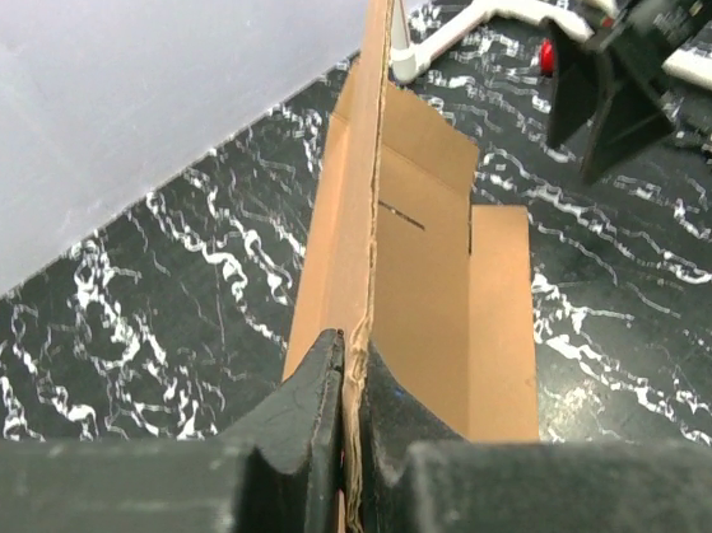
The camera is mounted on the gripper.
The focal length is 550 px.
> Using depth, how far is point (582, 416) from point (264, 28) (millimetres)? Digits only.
599
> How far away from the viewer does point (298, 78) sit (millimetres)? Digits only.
799
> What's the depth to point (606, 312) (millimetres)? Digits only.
506
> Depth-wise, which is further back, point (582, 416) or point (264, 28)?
point (264, 28)
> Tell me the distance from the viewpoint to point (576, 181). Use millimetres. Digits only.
600
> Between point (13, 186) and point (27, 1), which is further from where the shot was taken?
point (13, 186)
